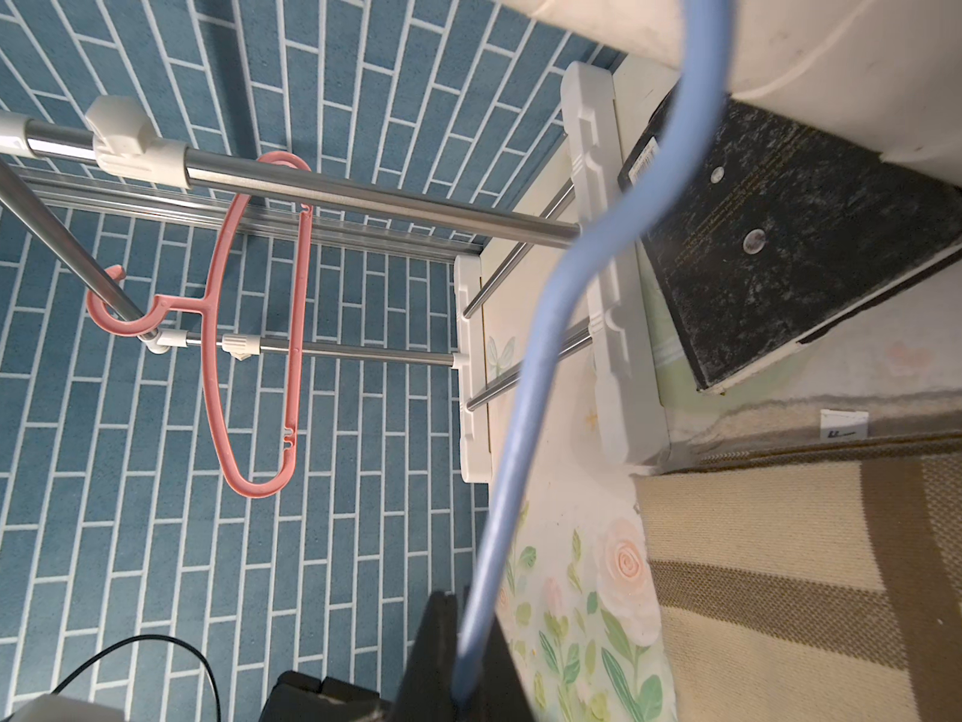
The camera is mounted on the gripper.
Best lateral move for the gripper to clear the striped cloth at (837, 575): left.
Answer: to be horizontally centred in the photo, the black notebook at (801, 229) moves left.
Vertical direction in the photo, the black notebook at (801, 229) to the striped cloth at (837, 575): down.
